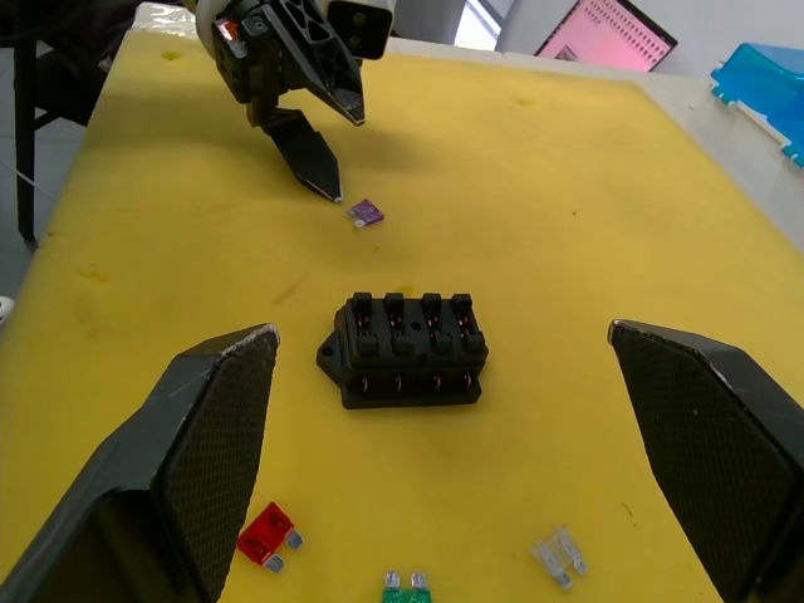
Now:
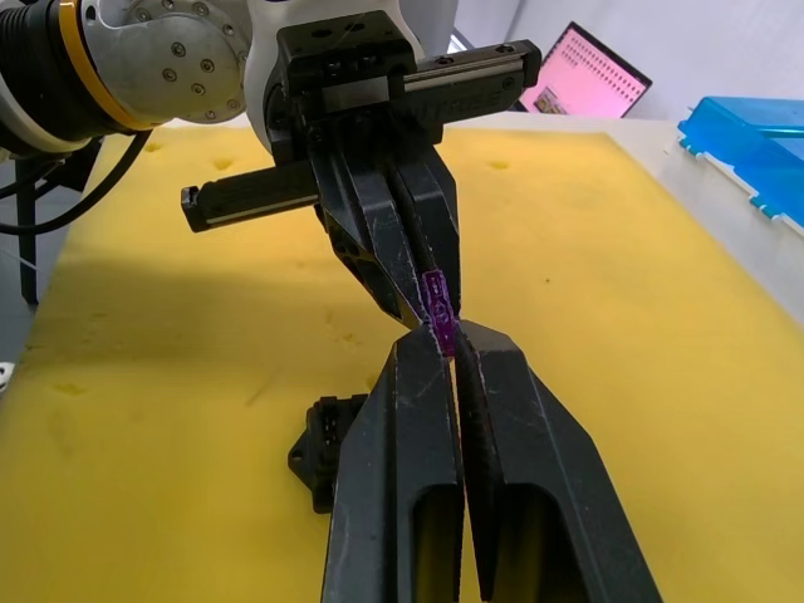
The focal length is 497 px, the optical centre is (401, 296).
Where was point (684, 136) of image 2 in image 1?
[717, 84]
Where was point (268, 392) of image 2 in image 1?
[295, 293]
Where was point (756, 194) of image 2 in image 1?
[789, 143]
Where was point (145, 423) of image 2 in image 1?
[171, 313]
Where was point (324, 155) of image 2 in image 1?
moved
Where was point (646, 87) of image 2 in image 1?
[671, 47]
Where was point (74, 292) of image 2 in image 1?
[95, 186]
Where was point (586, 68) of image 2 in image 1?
[609, 26]
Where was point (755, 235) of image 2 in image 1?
[783, 186]
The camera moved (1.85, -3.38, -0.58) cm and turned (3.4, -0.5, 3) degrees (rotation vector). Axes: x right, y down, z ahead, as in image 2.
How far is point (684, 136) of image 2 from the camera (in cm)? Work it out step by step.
In image 1: (717, 84)
Lens distortion: small
With the camera's turn undone = (717, 84) rotated by (-3.4, 0.5, -3) degrees = (705, 101)
Parallax in y = 101 - 136 = -35 px
Pixels from centre = 101 - 296 = -195 px
Depth = (focal length × move down - pixels from centre × move ahead) / parallax = (497 × (-3.38) - (-195) × (-0.58)) / (-35) = (-1679.86 - 113.1) / (-35) = -1792.96 / (-35) = 51.2 cm
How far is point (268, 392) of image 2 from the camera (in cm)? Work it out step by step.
In image 1: (295, 293)
Lens distortion: small
With the camera's turn undone = (295, 293) rotated by (-3.4, 0.5, -3) degrees = (300, 328)
Parallax in y = 328 - 392 = -64 px
Pixels from centre = 328 - 296 = 32 px
Depth = (focal length × move down - pixels from centre × move ahead) / parallax = (497 × (-3.38) - 32 × (-0.58)) / (-64) = (-1679.86 - (-18.56)) / (-64) = -1661.3 / (-64) = 26.0 cm
